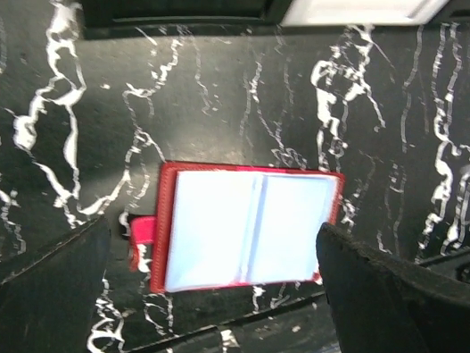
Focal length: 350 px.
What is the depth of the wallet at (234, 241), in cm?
29.4
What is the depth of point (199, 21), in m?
0.207
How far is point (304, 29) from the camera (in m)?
0.259
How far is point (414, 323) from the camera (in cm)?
7.5
